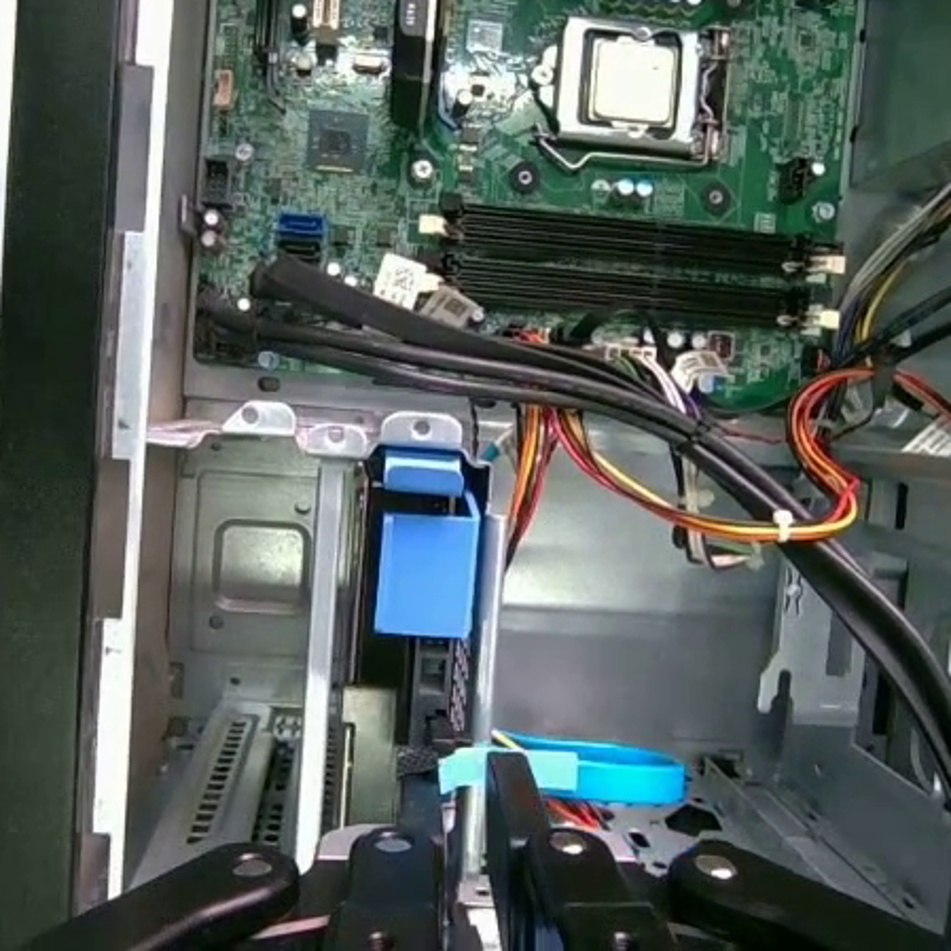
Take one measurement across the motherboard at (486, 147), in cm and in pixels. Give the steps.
Physical size ≈ 24.5 cm
Opposite edges: (207, 126), (841, 174)
Size in the image = √((841 - 207)² + (174 - 126)²) = 636 px
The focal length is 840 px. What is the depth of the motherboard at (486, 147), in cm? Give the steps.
Depth = focal length · physical size / size in the image = 840 · 24.5 / 636 = 32.4 cm
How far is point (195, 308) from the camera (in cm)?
30.4
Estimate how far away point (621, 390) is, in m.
0.260
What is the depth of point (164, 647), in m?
0.314
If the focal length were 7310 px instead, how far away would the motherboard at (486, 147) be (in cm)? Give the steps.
Depth = focal length · physical size / size in the image = 7310 · 24.5 / 636 = 281.6 cm
